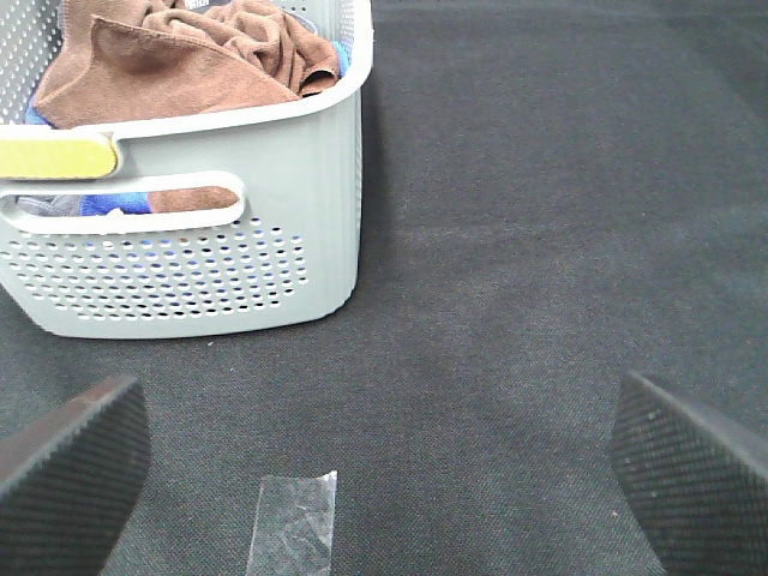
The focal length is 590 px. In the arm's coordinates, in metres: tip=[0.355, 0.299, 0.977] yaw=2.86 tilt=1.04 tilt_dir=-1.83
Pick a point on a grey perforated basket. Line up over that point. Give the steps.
Grey perforated basket: pixel (217, 257)
Going straight down, the gripper lands: below the image
Offset right in the image ≈ -0.095 m
Offset up in the image ≈ 0.164 m
Image right, in the arm's axes = (cos(yaw), sin(yaw)) = (cos(2.86), sin(2.86)) = (-0.961, 0.278)
Image up, in the arm's axes = (-sin(yaw), cos(yaw)) = (-0.278, -0.961)
Move = offset right × image right + offset up × image up = -0.095 × (-0.961, 0.278) + 0.164 × (-0.278, -0.961) = (0.046, -0.184) m
Target = tip + move = (0.355, 0.299) + (0.046, -0.184) = (0.401, 0.115) m
Length of the move = √(0.046² + (-0.184)²) = 0.190 m
Already lined up (within 0.02 m)? 0.190 ≥ 0.02, so no
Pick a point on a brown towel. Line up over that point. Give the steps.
Brown towel: pixel (181, 54)
Going straight down, the gripper lands: below the image
Offset right in the image ≈ -0.154 m
Offset up in the image ≈ 0.357 m
Image right, in the arm's axes = (cos(yaw), sin(yaw)) = (cos(2.86), sin(2.86)) = (-0.961, 0.278)
Image up, in the arm's axes = (-sin(yaw), cos(yaw)) = (-0.278, -0.961)
Move = offset right × image right + offset up × image up = -0.154 × (-0.961, 0.278) + 0.357 × (-0.278, -0.961) = (0.049, -0.386) m
Target = tip + move = (0.355, 0.299) + (0.049, -0.386) = (0.404, -0.087) m
Length of the move = √(0.049² + (-0.386)²) = 0.389 m
Already lined up (within 0.02 m)? 0.389 ≥ 0.02, so no
